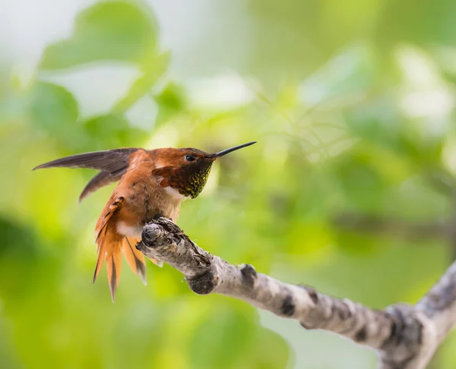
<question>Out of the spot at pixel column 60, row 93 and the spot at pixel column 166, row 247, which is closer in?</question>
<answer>the spot at pixel column 166, row 247</answer>
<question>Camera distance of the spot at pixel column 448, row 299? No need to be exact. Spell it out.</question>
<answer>forty-seven centimetres</answer>
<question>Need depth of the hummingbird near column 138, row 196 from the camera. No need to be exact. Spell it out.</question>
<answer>thirty-two centimetres</answer>
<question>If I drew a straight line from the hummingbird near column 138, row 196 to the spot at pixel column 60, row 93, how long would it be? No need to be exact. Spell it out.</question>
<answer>seventeen centimetres</answer>
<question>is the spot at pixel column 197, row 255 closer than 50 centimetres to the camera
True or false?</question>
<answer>true</answer>
